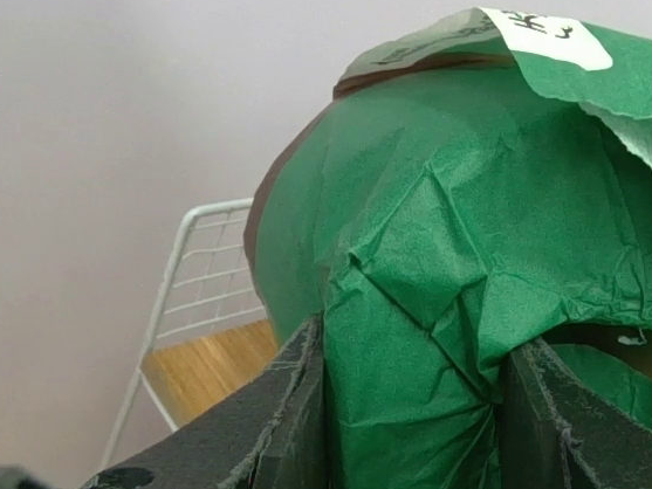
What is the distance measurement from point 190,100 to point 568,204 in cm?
33.9

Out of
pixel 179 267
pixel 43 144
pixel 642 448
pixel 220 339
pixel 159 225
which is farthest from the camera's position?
pixel 159 225

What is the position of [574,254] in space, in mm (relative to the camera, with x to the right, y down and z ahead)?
(41, 2, 122)

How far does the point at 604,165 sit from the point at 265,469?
78 millimetres

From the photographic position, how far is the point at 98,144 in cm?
44.6

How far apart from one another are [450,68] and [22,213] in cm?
38.2

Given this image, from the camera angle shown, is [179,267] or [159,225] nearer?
[179,267]

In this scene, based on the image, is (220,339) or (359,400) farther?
(220,339)

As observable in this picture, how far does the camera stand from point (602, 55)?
125 mm

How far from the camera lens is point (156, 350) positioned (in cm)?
29.1

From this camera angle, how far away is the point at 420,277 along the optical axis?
4.52 inches

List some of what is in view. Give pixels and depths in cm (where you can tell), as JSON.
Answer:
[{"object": "green paper towel roll", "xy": [509, 200], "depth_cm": 12.0}, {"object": "white wire shelf", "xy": [201, 288]}]

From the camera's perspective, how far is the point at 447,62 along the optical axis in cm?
14.7

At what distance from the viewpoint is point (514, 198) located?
0.121 m

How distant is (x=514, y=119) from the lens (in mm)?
124

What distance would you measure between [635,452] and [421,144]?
6.1 cm

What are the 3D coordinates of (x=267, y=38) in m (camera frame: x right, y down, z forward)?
(-0.030, -0.111, 0.415)

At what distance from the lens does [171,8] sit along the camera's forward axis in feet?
1.317
